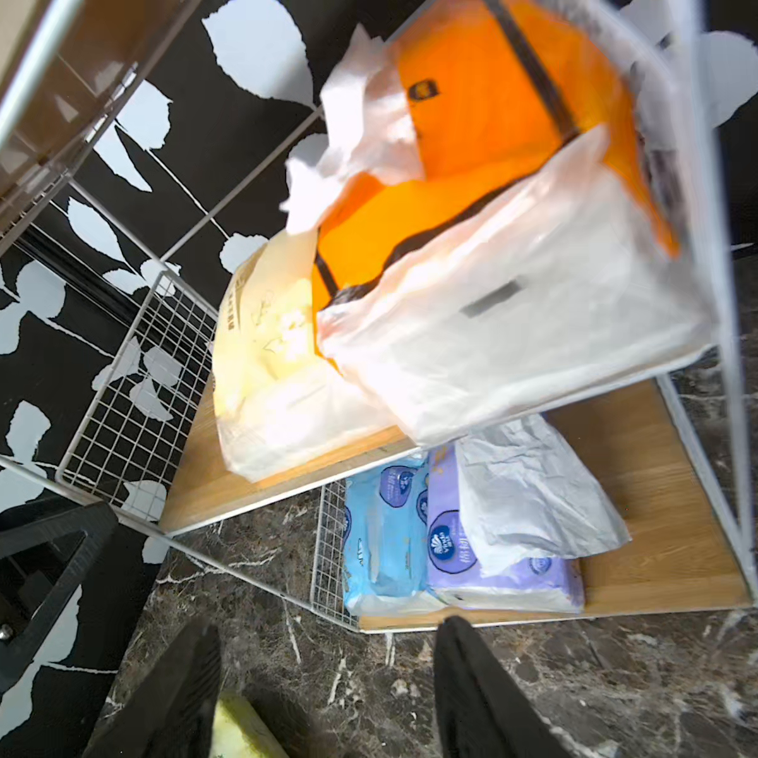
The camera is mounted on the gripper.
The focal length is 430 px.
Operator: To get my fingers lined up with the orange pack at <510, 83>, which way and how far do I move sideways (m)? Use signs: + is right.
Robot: +0.052
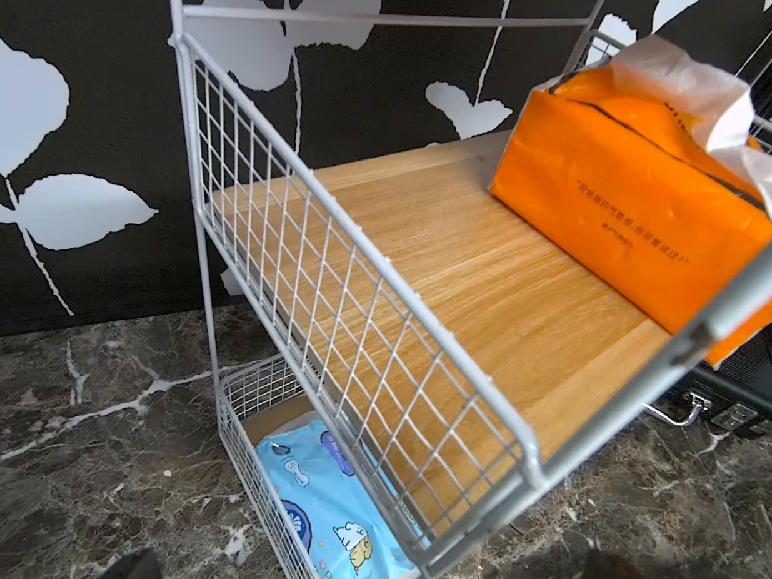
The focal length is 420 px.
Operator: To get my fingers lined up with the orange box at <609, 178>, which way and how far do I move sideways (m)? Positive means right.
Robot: +0.119
